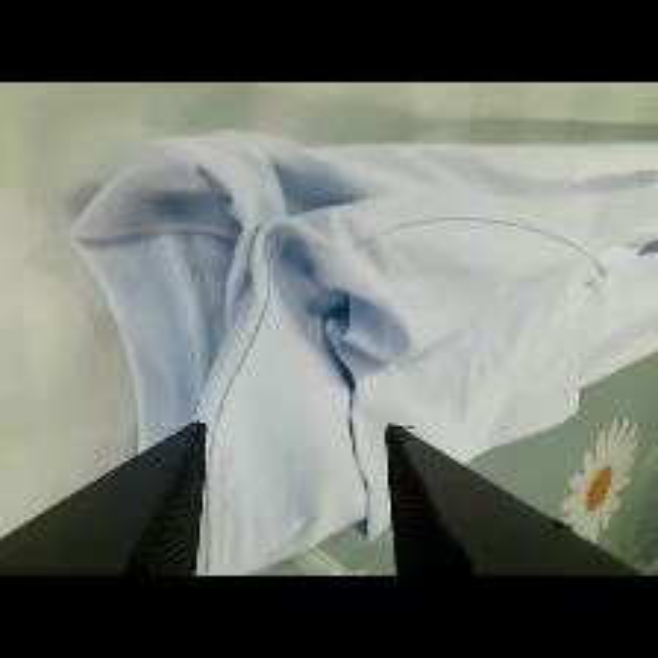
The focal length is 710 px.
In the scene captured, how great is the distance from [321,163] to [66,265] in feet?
0.327

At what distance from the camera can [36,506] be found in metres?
0.224

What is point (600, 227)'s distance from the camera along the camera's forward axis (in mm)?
389

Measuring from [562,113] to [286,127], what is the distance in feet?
0.580

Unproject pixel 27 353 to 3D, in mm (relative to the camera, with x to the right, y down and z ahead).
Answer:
(-81, 4, 205)

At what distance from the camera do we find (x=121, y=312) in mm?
220

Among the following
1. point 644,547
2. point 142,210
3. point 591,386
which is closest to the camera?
point 142,210

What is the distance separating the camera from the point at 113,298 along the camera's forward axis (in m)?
0.217

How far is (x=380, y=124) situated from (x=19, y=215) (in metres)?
0.140

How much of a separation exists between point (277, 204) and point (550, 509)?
0.349 m

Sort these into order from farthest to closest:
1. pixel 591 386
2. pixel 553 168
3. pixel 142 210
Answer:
pixel 591 386 → pixel 553 168 → pixel 142 210

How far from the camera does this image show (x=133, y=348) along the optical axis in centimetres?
22.7

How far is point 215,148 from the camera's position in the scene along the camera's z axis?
22.2 centimetres

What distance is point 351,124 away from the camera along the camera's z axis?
0.845 feet

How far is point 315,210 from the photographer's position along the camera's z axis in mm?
261

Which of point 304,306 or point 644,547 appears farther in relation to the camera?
point 644,547

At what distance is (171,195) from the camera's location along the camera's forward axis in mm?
218

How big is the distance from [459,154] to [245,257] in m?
0.117

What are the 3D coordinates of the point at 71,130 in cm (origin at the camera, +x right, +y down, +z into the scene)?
(-6.4, -5.7, 19.1)

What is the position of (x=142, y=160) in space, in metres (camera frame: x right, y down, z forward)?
(-0.048, -0.053, 0.208)

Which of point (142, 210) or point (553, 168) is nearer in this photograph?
point (142, 210)

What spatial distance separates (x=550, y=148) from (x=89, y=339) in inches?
9.78

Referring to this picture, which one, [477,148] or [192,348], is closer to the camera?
[192,348]
